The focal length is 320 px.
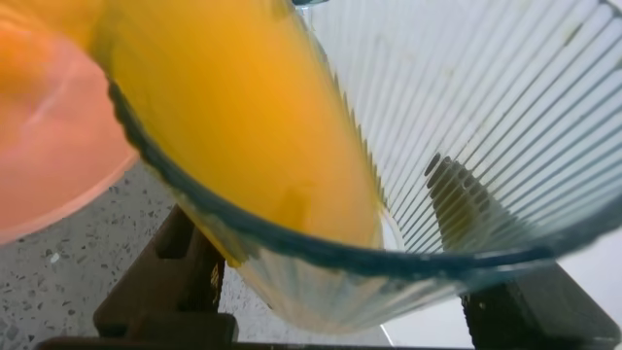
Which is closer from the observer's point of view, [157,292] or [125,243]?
[157,292]

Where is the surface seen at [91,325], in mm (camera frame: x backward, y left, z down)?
(-146, 101, 68)

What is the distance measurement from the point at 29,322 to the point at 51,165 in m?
0.077

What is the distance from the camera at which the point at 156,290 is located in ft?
0.224

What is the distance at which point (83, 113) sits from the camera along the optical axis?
111 mm

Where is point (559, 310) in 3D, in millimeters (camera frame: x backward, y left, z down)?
(-67, -54, 28)

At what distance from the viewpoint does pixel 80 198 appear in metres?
0.081

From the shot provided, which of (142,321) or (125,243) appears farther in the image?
(125,243)

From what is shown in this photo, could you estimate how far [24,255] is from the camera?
0.127m

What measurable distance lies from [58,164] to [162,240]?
4.6 cm

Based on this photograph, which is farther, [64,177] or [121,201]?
[121,201]

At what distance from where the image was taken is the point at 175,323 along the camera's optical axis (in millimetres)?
61

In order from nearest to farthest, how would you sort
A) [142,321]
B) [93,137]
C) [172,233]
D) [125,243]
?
[142,321] < [172,233] < [93,137] < [125,243]

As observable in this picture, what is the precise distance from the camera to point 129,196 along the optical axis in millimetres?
174

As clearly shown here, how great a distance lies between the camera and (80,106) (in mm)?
112

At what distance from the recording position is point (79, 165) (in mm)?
93

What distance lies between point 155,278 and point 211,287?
0.017 metres

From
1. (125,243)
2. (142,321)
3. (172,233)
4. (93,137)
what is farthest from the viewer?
(125,243)

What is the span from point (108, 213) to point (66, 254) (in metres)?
0.027

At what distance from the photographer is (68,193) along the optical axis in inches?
3.23

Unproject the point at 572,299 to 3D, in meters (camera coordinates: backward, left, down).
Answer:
(-0.069, -0.058, 0.027)
